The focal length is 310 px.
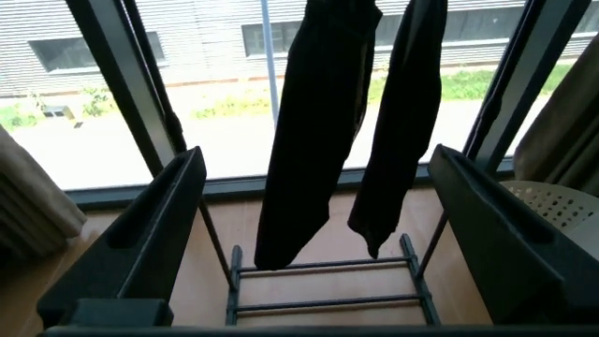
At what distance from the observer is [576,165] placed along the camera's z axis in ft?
3.624

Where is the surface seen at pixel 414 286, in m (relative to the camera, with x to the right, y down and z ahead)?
(0.468, 0.480, 1.218)

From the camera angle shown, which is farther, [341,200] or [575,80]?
[341,200]

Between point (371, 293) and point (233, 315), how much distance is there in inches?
21.46

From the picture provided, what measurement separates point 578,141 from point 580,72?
0.240 m

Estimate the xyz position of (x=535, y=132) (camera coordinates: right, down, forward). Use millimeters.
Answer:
(961, -143, 1219)

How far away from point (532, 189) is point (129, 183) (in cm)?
181.5

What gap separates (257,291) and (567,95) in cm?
137.1

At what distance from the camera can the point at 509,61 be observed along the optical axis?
3.400 ft

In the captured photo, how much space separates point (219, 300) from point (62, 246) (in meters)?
0.814

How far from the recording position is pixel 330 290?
1.227 m

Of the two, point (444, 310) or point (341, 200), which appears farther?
point (341, 200)

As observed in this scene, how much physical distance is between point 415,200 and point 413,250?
0.320m

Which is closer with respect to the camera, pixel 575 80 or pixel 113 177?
pixel 575 80

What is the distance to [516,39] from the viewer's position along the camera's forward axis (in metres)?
1.004

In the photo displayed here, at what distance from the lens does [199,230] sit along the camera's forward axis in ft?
4.842

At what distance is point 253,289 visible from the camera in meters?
1.242

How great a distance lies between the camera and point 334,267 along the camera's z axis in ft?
4.262

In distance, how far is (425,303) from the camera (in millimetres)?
1151

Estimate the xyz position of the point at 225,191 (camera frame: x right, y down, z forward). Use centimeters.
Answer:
(-37.6, 12.1, 156.7)

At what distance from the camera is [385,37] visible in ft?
3.282
